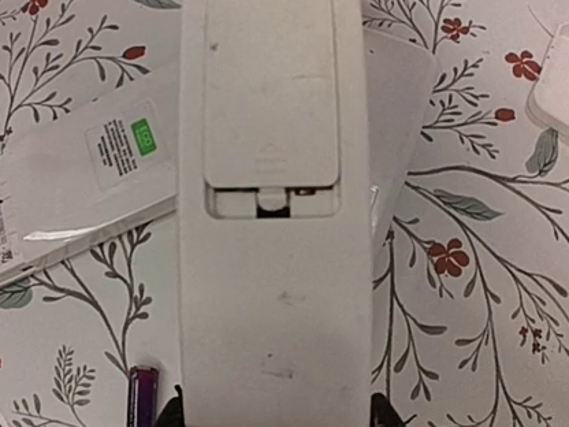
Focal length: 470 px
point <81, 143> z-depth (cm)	17.3
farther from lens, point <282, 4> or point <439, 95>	point <439, 95>
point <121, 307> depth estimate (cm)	17.4
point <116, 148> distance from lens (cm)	17.0
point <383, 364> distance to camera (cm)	16.2
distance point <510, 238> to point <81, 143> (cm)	17.4
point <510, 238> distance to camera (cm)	16.9
